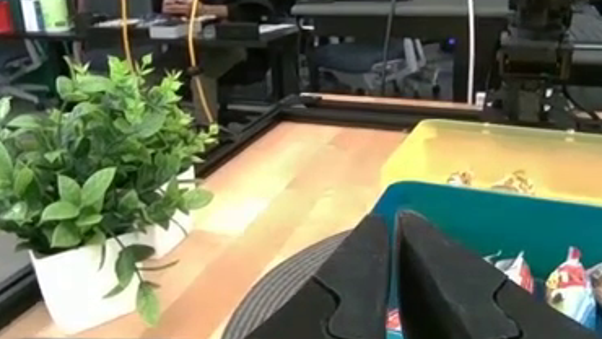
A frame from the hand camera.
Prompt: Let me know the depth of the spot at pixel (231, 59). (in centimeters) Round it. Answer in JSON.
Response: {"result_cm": 220}

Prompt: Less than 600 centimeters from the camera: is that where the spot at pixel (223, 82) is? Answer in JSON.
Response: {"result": true}

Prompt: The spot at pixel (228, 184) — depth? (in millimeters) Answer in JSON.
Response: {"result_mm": 617}

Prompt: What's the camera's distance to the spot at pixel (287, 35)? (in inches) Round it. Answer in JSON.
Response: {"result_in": 80}

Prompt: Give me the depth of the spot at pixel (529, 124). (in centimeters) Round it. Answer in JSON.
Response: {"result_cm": 69}

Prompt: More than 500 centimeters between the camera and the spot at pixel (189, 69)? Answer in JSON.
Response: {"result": false}

